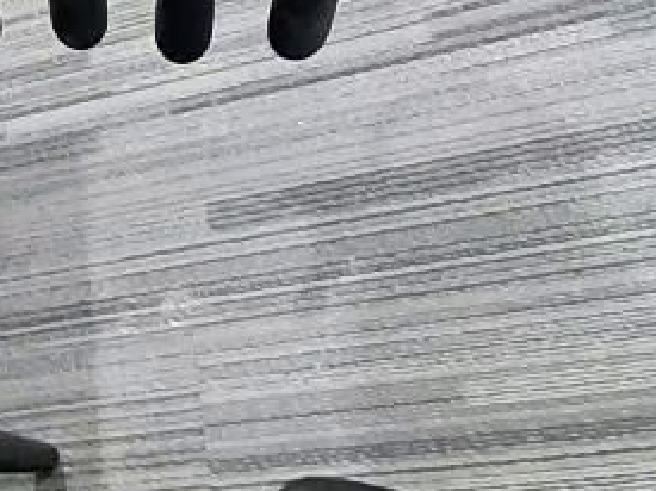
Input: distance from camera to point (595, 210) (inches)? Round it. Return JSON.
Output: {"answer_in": 24}
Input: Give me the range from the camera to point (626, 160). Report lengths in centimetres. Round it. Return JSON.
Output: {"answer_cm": 63}
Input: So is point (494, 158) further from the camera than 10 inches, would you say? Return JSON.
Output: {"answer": true}
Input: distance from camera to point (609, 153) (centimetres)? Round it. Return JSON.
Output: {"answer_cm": 63}
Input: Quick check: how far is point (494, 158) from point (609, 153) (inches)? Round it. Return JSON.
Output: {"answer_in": 3}
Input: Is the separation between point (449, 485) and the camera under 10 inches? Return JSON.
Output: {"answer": false}
